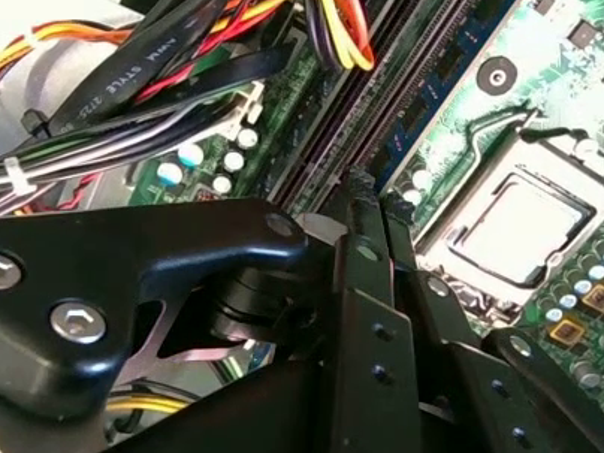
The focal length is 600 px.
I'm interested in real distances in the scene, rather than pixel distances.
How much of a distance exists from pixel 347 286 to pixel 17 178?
0.071 m

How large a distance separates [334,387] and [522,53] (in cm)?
13.4

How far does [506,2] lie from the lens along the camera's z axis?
0.163m

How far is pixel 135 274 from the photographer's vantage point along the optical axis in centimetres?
8.5

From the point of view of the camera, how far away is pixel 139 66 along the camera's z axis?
0.391 feet

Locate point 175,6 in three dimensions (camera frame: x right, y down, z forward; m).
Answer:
(-0.023, -0.040, 0.111)

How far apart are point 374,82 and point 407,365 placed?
108mm

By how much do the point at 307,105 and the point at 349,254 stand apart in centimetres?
7.2

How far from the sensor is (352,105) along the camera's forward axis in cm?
17.7

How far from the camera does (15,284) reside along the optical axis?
0.241 ft

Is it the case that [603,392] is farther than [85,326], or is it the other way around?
[603,392]

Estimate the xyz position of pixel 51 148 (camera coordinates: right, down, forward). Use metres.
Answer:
(-0.052, -0.016, 0.125)

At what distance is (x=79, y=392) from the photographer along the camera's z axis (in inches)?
2.70

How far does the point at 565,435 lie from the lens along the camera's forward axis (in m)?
0.100

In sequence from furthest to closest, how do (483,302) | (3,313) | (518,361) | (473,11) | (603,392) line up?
(603,392) > (483,302) > (473,11) > (518,361) > (3,313)

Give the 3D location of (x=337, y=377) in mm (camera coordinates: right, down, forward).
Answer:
(5, 20, 78)

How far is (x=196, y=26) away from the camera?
0.370ft

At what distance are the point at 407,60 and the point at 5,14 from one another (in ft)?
0.415

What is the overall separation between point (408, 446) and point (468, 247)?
0.452ft

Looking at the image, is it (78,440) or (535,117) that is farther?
(535,117)

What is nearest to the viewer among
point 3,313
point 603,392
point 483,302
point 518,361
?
point 3,313

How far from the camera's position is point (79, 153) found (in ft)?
0.411

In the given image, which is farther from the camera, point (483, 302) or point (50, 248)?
point (483, 302)
